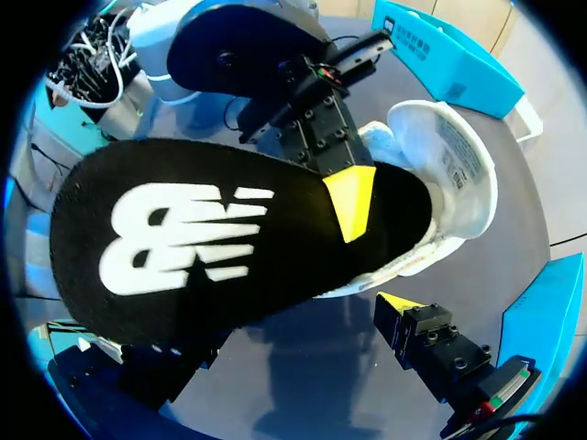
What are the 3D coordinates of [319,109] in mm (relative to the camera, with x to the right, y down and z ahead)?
(7, -64, 92)

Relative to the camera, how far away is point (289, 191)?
0.079m

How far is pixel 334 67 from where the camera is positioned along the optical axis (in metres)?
0.086

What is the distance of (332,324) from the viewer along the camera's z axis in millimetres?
183

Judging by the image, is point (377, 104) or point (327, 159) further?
point (377, 104)

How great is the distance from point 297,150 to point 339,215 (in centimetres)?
4.6

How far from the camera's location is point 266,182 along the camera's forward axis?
2.82 inches

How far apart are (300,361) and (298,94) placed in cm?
23.7

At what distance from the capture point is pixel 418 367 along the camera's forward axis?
0.048m

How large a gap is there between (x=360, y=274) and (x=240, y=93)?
0.140 metres

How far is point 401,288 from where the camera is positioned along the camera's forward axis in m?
0.188

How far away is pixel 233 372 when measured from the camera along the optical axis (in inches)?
6.66

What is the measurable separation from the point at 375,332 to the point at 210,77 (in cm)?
26.2

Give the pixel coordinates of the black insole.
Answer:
(229,239)

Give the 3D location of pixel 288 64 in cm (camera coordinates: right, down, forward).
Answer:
(-1.1, -9.8, 8.7)

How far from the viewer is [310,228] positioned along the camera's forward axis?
0.276 feet

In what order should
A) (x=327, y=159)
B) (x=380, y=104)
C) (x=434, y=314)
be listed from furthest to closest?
1. (x=380, y=104)
2. (x=327, y=159)
3. (x=434, y=314)

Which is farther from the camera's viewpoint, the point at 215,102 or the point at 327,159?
the point at 215,102
